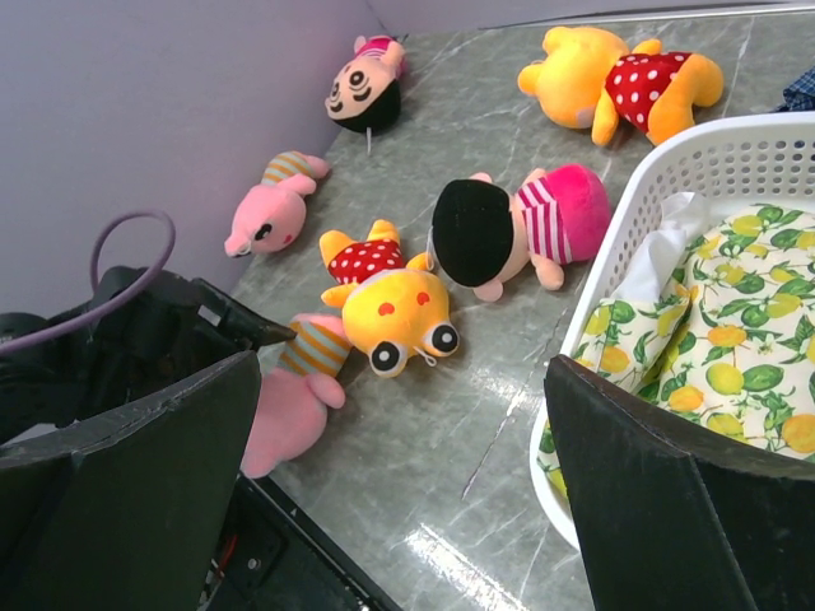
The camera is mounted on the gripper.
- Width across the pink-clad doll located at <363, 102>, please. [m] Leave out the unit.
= 0.093
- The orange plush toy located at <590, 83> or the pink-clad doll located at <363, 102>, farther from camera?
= pink-clad doll
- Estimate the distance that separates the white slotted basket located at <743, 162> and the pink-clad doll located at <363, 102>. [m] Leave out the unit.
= 0.491
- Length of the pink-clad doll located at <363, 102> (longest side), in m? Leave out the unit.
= 0.157
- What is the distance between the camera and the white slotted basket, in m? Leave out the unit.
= 0.405
